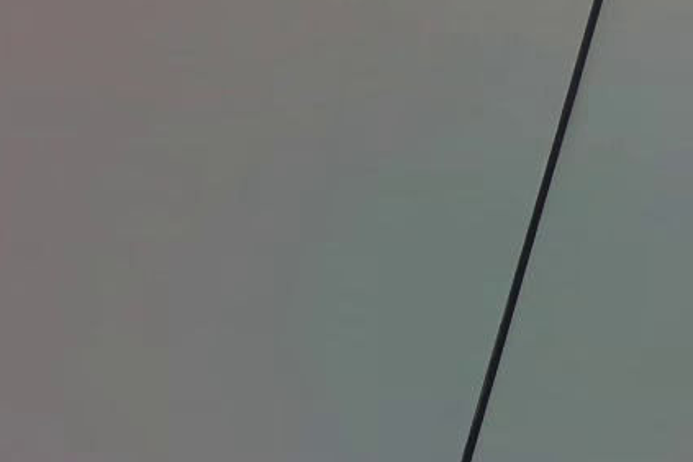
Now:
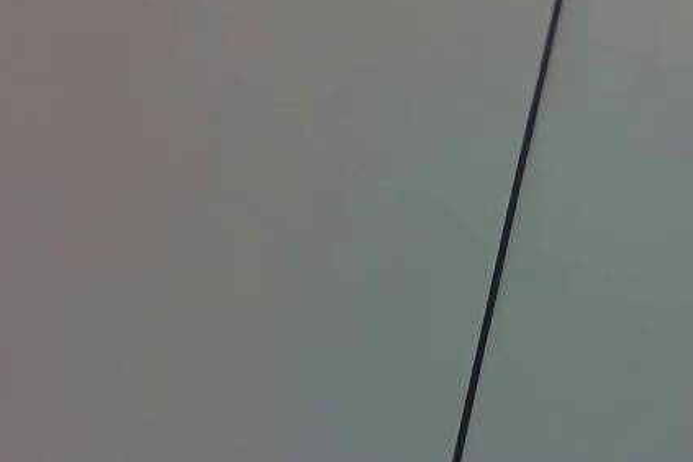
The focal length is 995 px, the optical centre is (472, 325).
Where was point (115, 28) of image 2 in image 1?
out of view
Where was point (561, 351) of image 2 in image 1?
[633, 181]
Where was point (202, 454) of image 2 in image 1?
[244, 270]
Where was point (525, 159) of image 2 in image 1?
out of view
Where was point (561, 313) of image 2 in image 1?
[636, 140]
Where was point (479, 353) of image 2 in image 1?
[543, 179]
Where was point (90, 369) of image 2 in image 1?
[132, 174]
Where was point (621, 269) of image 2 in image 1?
out of view
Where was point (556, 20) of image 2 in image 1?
out of view
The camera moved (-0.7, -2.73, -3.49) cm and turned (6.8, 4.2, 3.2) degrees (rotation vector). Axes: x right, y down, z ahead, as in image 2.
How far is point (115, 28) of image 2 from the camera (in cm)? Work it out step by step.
Same point in image 1: out of view, so can't triangulate
Depth by eye ≈ 57.2 cm
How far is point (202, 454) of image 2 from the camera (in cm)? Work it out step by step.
Same point in image 1: (244, 270)
Lens distortion: small
Corrected for the turn = (244, 270) rotated by (-6.8, -4.2, -3.2) degrees = (166, 403)
Shift in y = 403 − 454 = -51 px
Pixels from centre = 403 − 325 = 78 px
Depth = (focal length × move down − pixels from centre × move ahead) ÷ shift = (995 × (-2.73) − 78 × (-3.49)) ÷ (-51) = (-2716.35 − (-272.22)) ÷ (-51) = -2444.13 ÷ (-51) = 47.9 cm
